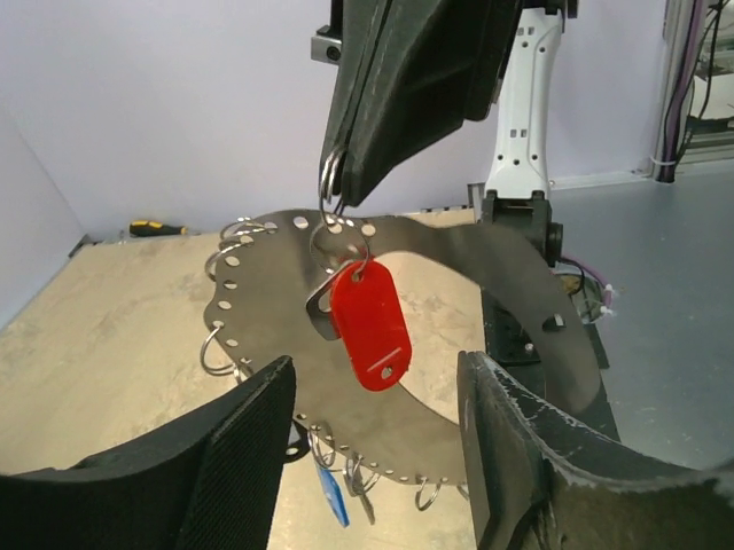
the surface at (490, 219) vs the surface at (463, 83) depth delta:
31.8cm
the surface at (172, 507) depth from viewpoint:
7.1cm
the surface at (139, 130) z distance from camera:
84.2cm
the surface at (197, 54) depth from viewpoint:
74.9cm
estimated 3D distance, the surface at (490, 219) to the surface at (172, 507):
46.8cm
the surface at (161, 217) camera depth:
95.2cm
